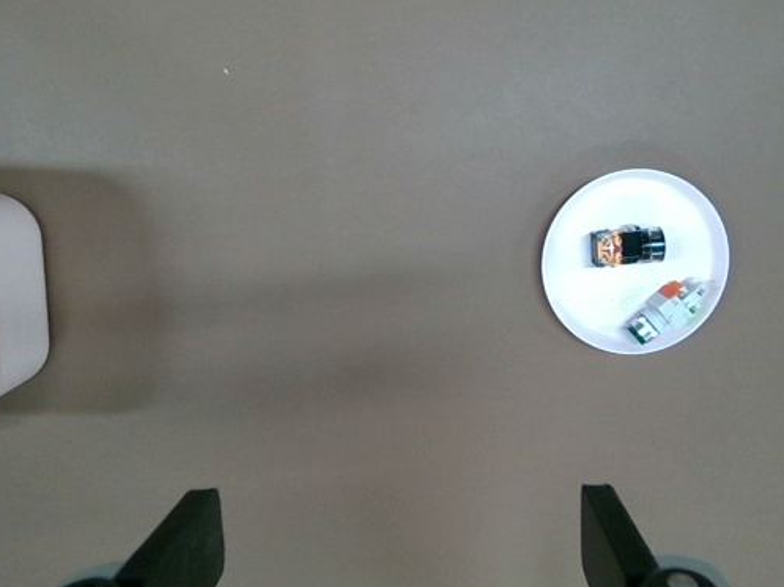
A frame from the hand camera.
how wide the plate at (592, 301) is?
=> 18.6cm.
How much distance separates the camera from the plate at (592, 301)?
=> 62.0cm.
